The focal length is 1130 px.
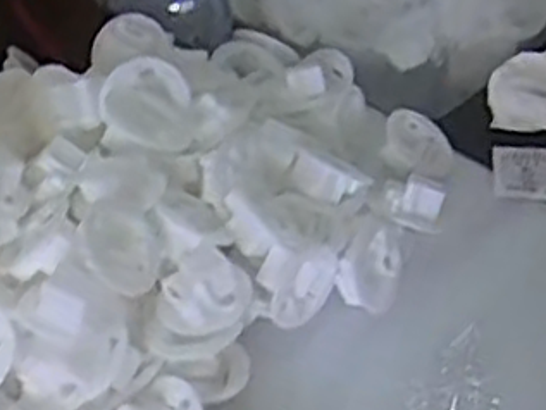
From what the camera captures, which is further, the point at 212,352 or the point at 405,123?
the point at 405,123

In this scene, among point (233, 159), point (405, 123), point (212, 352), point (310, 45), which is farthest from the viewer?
point (310, 45)

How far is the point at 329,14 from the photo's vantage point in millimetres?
543

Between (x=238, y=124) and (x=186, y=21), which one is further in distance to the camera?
(x=186, y=21)

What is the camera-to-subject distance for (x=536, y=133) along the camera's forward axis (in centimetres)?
49.5

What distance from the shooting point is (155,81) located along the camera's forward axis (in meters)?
0.42

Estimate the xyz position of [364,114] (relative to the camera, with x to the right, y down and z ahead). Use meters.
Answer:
(0.039, -0.039, 0.485)

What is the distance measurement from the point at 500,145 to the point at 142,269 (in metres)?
0.19

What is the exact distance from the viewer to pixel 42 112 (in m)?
0.41

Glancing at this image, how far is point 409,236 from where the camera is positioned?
1.411 feet

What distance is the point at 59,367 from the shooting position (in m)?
0.36

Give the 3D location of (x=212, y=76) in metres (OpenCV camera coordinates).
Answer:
(-0.026, -0.056, 0.490)

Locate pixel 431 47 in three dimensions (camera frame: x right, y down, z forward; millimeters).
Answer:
(73, -73, 515)

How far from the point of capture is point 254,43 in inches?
20.22

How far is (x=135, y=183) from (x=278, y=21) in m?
0.18

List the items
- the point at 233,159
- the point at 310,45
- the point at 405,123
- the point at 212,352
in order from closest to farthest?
the point at 212,352 < the point at 233,159 < the point at 405,123 < the point at 310,45

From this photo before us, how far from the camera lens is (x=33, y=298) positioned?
36.3 cm

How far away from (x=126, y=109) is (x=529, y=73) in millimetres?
189

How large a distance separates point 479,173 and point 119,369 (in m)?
0.18

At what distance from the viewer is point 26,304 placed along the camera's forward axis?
0.36 meters

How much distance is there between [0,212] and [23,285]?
26mm

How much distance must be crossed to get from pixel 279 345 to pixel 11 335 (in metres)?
0.09

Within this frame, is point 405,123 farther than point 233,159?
Yes
